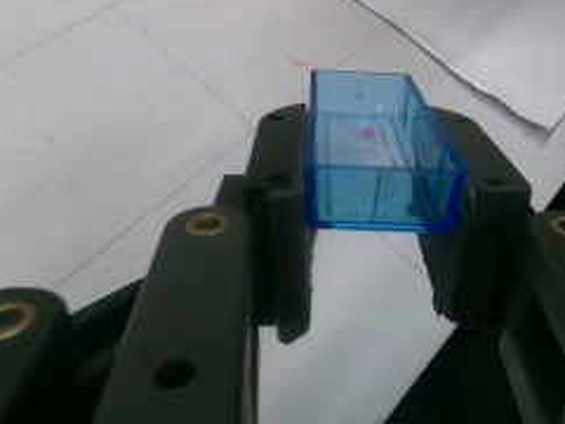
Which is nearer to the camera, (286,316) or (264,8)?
(286,316)

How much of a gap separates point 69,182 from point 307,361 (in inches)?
4.17

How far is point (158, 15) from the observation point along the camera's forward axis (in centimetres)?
23.1

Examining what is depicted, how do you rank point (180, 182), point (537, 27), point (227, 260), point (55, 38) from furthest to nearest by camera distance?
1. point (537, 27)
2. point (55, 38)
3. point (180, 182)
4. point (227, 260)

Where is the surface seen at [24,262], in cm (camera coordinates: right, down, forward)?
(-8.5, 1.7, 17.6)

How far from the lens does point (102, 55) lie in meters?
0.22

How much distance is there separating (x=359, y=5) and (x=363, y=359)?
0.17m

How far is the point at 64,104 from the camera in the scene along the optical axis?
0.673 feet

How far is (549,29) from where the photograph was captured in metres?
0.25

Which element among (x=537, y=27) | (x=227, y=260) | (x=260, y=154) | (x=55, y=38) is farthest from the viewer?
(x=537, y=27)

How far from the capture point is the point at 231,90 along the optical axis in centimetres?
21.5

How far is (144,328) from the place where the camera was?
0.06 m

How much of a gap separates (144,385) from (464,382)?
149mm

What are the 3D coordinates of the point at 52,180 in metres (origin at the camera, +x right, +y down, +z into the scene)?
(-0.082, -0.012, 0.190)

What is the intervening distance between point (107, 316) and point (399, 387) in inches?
4.55

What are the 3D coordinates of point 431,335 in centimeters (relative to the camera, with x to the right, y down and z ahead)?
(5.2, 4.3, 17.4)

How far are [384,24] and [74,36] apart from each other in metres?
0.14

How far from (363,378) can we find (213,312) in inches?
4.57

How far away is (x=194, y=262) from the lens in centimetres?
7.3

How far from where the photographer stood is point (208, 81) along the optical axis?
21.6 centimetres

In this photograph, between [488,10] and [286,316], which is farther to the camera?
[488,10]

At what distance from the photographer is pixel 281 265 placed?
0.291 ft

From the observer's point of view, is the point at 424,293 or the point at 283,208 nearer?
the point at 283,208
